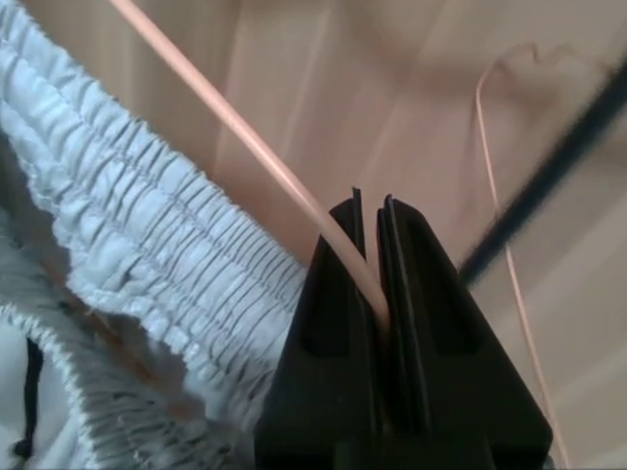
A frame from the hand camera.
Question: Report the point-to-point distance between the point at <530, 130> and the point at <364, 31>. (in millimeters)
Answer: about 191 mm

Question: How far is the point at <530, 130> from me, looking through this camera in millimeters?
Answer: about 433 mm

Question: What's the straight distance from the point at <508, 41> over to the point at <460, 82> in millimeters?
Answer: about 52 mm

Question: If I'm looking through this camera, how far away is the point at <364, 31> in millimeters?
Answer: about 387 mm

Question: Work out how far the point at <335, 27> is from the camera's viewpoint. (in millimeters)
Answer: about 390 mm

Question: Estimate the camera's range to the point at <508, 41>. (in millimeters)
Answer: about 375 mm

Question: Give the depth of the point at <533, 63> relative to the camera. (in millimeters)
Answer: about 387 mm

